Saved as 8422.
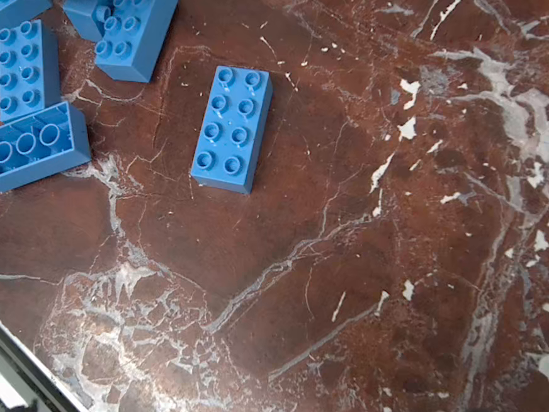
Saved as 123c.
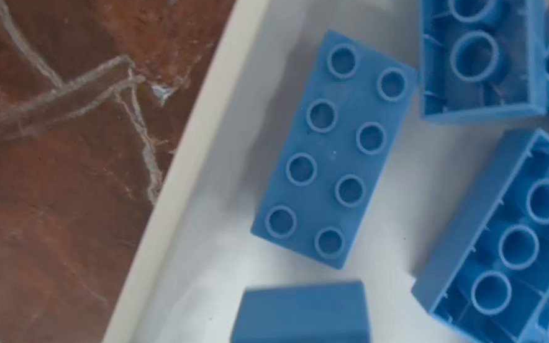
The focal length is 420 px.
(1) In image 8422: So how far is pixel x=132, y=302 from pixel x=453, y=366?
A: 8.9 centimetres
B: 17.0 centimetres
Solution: B
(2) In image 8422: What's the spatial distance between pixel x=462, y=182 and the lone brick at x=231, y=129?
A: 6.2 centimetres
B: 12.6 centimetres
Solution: B
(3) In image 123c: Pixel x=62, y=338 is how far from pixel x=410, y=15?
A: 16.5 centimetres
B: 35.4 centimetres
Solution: A
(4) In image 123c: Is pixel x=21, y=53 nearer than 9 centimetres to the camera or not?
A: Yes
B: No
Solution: B
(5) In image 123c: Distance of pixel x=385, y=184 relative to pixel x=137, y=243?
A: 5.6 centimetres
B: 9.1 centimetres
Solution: B
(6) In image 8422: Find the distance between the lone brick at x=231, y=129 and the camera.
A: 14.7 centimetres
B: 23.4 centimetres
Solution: B
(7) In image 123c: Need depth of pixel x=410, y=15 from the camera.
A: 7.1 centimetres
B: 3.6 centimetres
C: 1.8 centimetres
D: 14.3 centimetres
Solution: D
